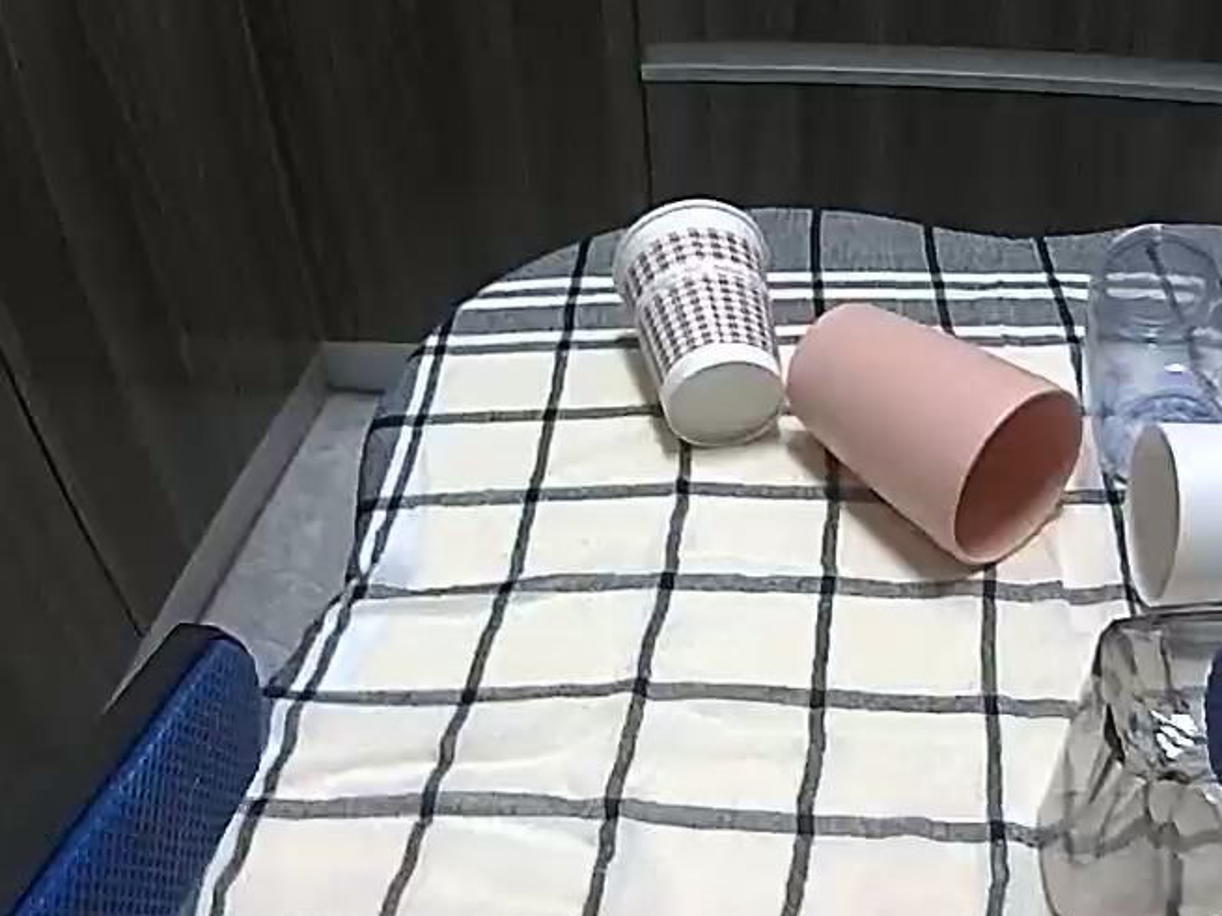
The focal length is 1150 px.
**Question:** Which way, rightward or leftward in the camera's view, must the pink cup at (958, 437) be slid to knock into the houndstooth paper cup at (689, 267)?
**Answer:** leftward

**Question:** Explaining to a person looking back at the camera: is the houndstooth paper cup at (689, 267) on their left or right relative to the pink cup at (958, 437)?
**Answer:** right

